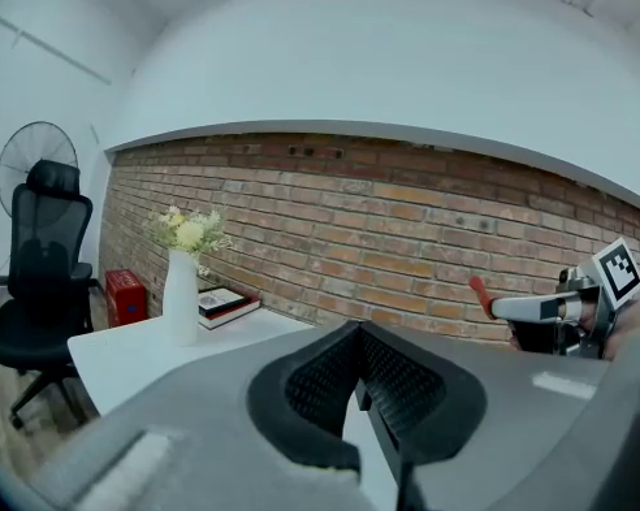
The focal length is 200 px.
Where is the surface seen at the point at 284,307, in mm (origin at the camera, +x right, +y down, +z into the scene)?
(-137, 197, 749)

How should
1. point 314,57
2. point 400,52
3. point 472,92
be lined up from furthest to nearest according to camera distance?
point 314,57, point 400,52, point 472,92

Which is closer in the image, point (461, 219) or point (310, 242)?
point (461, 219)

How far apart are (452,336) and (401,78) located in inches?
33.68

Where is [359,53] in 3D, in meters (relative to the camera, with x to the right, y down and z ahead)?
(0.109, -0.692, 0.458)

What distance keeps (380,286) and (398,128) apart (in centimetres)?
50.1

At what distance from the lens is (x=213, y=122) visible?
0.685 metres

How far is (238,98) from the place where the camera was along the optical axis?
0.638 meters

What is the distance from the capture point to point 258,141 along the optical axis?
2.528 ft

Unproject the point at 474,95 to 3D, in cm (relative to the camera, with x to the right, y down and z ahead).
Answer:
(44.0, -46.4, 34.8)

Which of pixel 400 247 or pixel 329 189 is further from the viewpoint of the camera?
pixel 329 189

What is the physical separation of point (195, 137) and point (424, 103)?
116.5cm

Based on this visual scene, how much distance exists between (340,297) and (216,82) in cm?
111.9

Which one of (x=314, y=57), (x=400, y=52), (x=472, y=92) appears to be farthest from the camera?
(x=314, y=57)

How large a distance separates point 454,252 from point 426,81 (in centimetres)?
55.6

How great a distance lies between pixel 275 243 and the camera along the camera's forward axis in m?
0.752

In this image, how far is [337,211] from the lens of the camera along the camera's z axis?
0.661 metres

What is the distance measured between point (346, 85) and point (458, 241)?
62.8cm

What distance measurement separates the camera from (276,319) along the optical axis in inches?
27.98

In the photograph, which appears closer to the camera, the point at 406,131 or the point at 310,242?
the point at 406,131

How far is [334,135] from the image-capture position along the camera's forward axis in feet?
2.132

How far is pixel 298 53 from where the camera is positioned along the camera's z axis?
1.770 feet

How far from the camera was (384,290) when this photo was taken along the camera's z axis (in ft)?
2.032
